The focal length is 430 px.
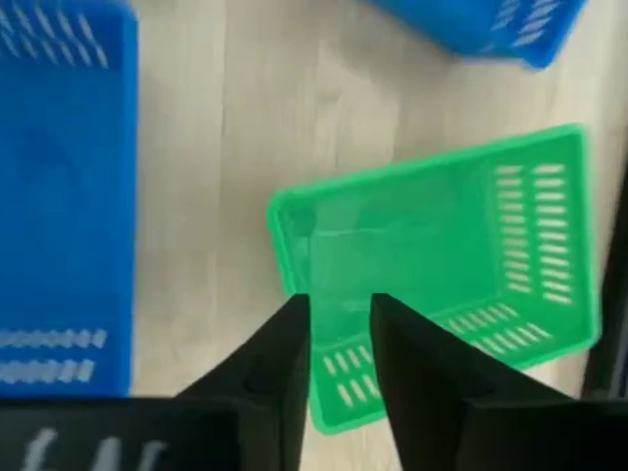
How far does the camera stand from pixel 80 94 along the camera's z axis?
0.18 meters

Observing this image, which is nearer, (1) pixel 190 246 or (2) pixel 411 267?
(1) pixel 190 246

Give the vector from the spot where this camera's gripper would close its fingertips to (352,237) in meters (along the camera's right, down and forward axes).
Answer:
(0.014, -0.018, 0.119)

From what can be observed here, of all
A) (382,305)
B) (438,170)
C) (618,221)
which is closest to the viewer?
(382,305)

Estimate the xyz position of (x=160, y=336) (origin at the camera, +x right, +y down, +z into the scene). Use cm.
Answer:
(-7.9, 5.2, 21.3)

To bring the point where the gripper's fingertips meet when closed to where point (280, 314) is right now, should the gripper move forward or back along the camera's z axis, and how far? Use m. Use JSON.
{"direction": "back", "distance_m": 0.020}

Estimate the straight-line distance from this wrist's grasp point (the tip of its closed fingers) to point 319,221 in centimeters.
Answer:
11.6

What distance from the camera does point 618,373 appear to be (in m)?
0.28

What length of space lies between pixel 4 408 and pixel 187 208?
17.9 centimetres

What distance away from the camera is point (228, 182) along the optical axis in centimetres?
21.0

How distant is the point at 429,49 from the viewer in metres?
0.22

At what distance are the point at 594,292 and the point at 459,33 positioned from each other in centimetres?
13.6

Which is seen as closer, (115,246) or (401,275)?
(115,246)

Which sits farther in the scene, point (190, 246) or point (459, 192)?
point (459, 192)

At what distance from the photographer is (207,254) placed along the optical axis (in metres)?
0.21

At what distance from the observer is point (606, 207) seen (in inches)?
10.56

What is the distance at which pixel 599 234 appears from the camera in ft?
0.89

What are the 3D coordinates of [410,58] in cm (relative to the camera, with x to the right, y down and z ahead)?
(5.0, -9.2, 22.1)

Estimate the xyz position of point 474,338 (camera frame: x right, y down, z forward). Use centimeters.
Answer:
(8.5, 5.5, 22.7)

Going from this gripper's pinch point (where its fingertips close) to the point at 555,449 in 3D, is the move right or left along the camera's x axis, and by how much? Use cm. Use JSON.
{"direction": "right", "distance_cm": 1.7}

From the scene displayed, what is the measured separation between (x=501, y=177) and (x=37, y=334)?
0.25m

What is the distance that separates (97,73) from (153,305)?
0.11 meters

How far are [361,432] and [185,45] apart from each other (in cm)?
23.1

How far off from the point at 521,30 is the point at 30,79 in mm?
219

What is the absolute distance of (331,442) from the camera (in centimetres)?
24.8

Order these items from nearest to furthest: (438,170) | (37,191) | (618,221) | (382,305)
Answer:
(382,305) < (37,191) < (438,170) < (618,221)

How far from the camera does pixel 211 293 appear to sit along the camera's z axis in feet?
0.71
